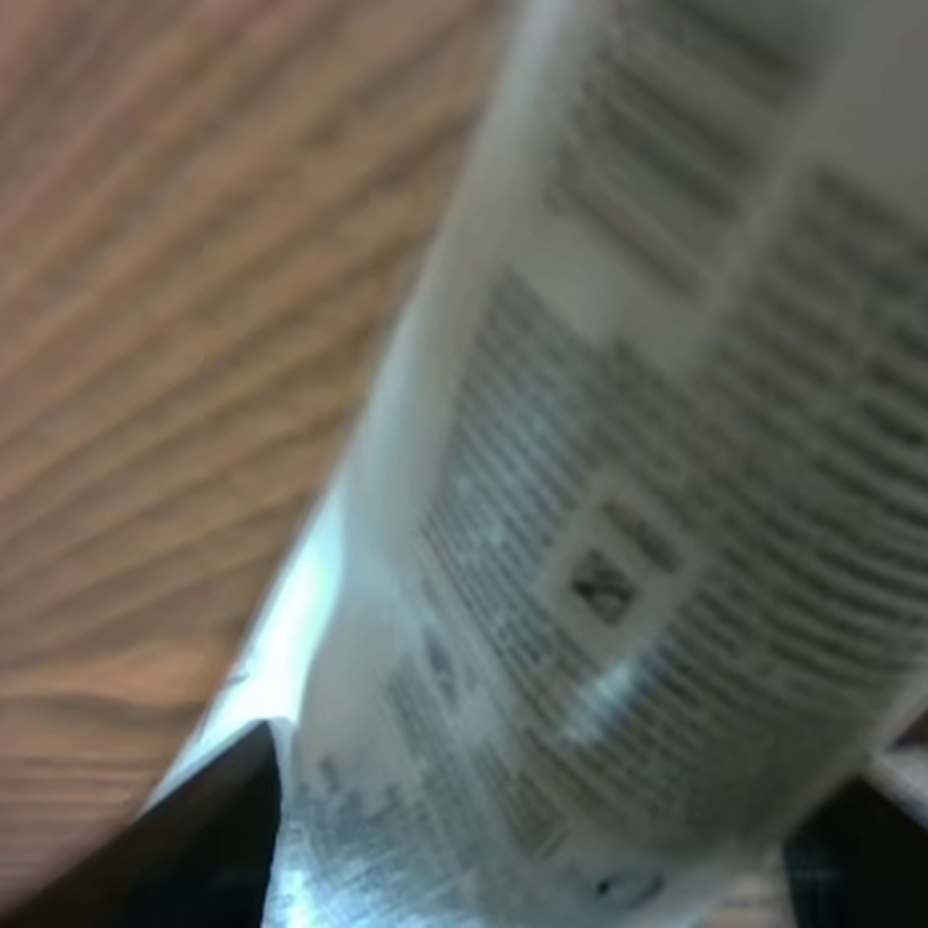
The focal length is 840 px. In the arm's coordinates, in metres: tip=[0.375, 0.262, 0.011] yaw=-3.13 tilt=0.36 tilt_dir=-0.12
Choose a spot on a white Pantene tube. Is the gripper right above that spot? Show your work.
White Pantene tube: pixel (885, 256)
Going straight down, the gripper lands at: (524, 767)
Offset right in the picture: about 0.030 m
Offset up in the picture: about 0.060 m
Picture right, in the arm's axes = (cos(yaw), sin(yaw)) = (cos(-3.13), sin(-3.13)) = (-1.000, -0.012)
Picture up, in the arm's axes = (-sin(yaw), cos(yaw)) = (0.012, -1.000)
Move = offset right * picture right + offset up * picture up = 0.030 * (-1.000, -0.012) + 0.060 * (0.012, -1.000) = (-0.029, -0.060) m
Target = tip + move = (0.375, 0.262) + (-0.029, -0.060) = (0.346, 0.202) m
Length of the move = sqrt((-0.029)^2 + (-0.060)^2) = 0.067 m
Lined up (within 0.02 m)? 0.067 >= 0.02, so no
